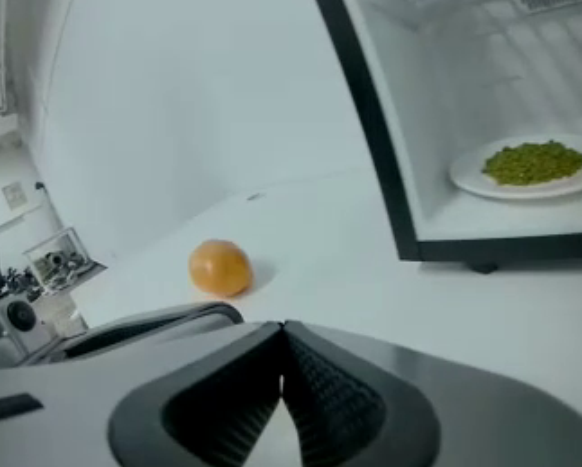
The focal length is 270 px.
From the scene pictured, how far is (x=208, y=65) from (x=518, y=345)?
921 mm

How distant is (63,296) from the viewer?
3.48 metres

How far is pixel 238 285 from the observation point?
0.32 metres

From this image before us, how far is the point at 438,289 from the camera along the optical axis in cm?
22.1

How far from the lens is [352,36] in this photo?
6.03 inches

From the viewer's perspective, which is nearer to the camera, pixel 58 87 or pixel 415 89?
pixel 415 89

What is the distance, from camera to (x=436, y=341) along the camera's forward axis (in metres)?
0.18

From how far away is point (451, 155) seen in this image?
0.27 m

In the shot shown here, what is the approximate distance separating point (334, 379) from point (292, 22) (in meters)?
0.68

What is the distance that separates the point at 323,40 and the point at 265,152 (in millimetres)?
363

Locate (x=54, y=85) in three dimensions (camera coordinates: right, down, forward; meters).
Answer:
(-2.080, -1.208, 1.689)

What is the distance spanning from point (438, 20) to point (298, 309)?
379mm

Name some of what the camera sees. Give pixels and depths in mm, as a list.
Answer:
- green plate (534, 166): 178 mm

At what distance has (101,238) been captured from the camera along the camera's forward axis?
9.362ft

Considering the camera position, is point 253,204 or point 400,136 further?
point 253,204

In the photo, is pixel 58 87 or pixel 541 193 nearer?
pixel 541 193

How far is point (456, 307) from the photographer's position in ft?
0.64

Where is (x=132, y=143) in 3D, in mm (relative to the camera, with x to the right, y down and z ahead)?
(-836, -452, 1250)
